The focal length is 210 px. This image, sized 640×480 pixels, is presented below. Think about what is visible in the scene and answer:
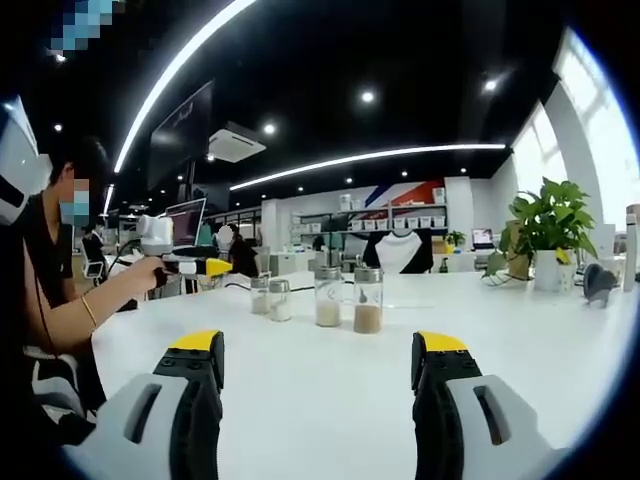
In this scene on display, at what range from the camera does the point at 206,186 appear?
201.5 centimetres

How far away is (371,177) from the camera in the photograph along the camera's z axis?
5.21m

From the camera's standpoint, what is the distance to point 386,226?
503.1 cm

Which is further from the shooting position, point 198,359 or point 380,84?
point 380,84

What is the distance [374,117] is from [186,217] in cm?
306.9

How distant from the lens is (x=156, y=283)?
0.31 meters

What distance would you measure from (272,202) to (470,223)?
17.065 ft

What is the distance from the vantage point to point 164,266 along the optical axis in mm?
308

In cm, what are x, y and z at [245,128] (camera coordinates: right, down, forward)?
(-112.6, -172.6, 280.3)

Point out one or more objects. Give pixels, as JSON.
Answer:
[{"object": "person", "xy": [50, 250]}]

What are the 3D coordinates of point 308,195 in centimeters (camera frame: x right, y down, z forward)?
(-27.1, -122.8, 573.8)

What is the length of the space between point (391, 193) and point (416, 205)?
0.76 metres

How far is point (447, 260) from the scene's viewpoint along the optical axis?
2.58m

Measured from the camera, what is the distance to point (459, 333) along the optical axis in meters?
0.29

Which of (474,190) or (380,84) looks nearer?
(380,84)

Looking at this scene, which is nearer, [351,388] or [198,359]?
[198,359]

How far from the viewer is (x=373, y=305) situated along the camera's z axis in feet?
1.19

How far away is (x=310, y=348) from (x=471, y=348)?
0.27 meters
